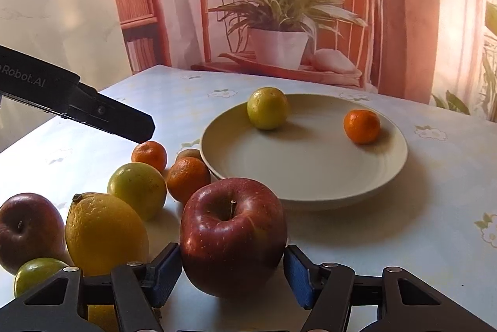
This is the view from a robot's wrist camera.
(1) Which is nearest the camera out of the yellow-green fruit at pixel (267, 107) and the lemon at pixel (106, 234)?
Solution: lemon
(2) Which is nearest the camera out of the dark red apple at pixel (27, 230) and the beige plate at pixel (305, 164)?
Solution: dark red apple
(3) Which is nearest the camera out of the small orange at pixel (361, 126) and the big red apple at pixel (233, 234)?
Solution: big red apple
